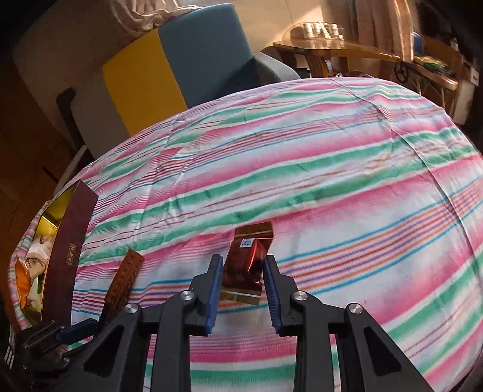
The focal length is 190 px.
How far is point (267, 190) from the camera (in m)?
0.175
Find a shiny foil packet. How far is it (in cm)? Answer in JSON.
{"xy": [247, 265], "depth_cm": 11.5}
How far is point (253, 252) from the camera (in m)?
0.122
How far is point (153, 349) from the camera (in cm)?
11.1
